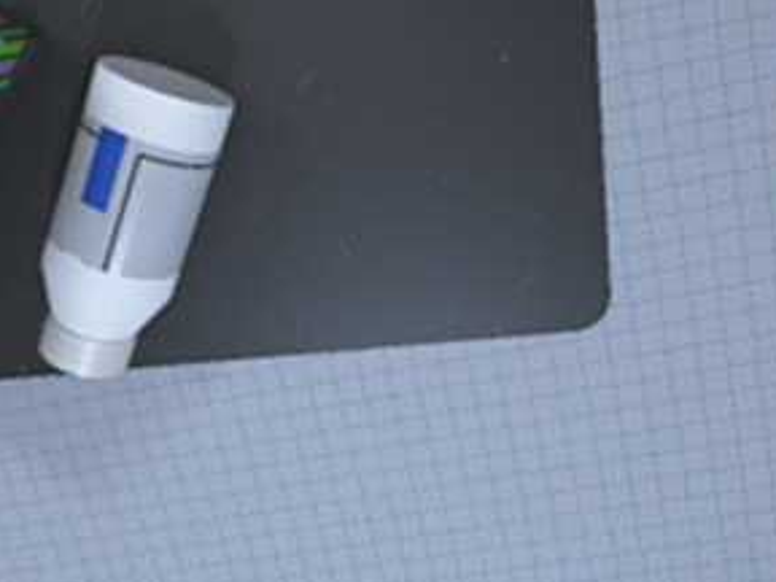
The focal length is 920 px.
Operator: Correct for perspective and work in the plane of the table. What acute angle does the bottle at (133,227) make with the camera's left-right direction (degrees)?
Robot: 69 deg
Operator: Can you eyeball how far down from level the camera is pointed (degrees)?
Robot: 71 deg
